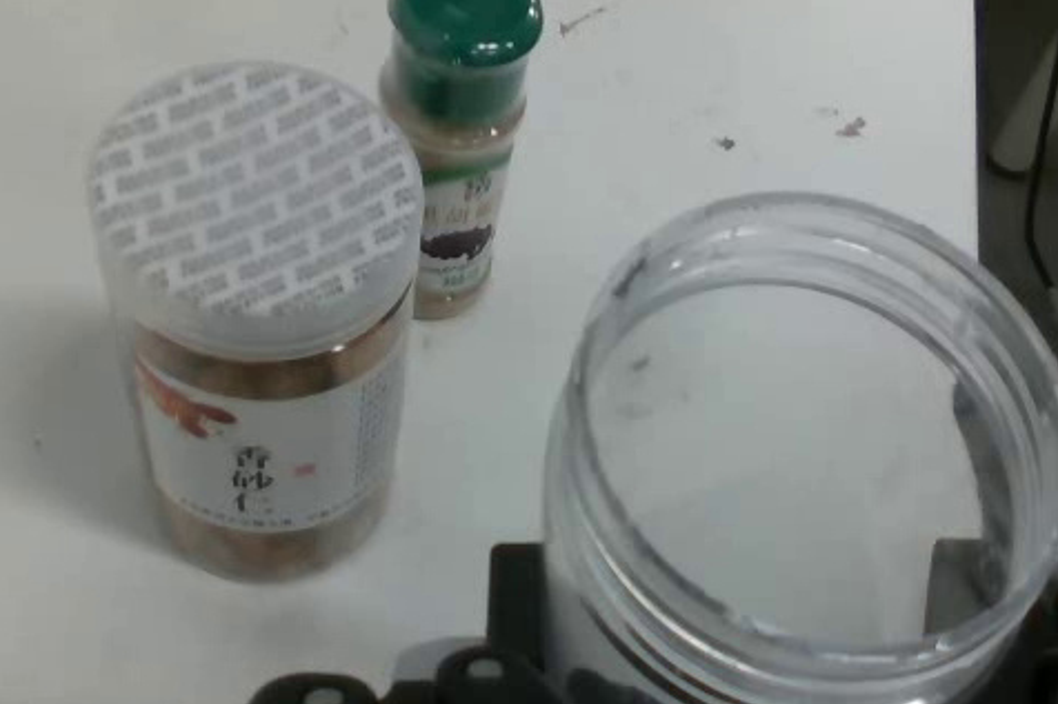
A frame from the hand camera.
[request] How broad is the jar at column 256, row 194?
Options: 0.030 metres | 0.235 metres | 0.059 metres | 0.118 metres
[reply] 0.059 metres
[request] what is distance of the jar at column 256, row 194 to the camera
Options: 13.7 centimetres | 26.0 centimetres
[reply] 26.0 centimetres
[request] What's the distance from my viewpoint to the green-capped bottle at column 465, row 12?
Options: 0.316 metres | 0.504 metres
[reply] 0.316 metres
